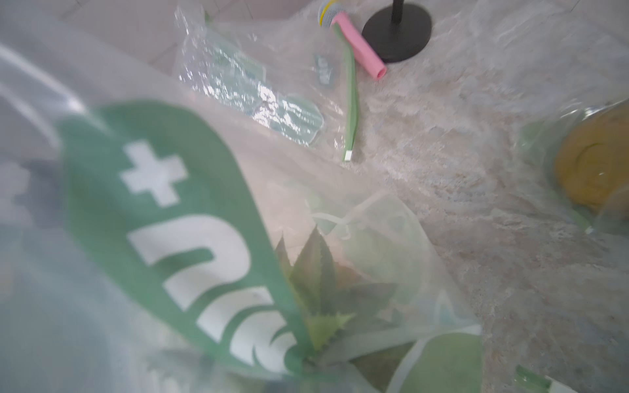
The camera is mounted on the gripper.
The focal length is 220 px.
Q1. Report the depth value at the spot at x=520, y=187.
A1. 27.4 cm

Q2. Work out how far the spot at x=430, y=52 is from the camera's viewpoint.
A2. 36.7 cm

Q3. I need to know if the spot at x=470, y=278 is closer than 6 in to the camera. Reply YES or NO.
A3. NO

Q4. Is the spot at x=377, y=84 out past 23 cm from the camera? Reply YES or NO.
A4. YES

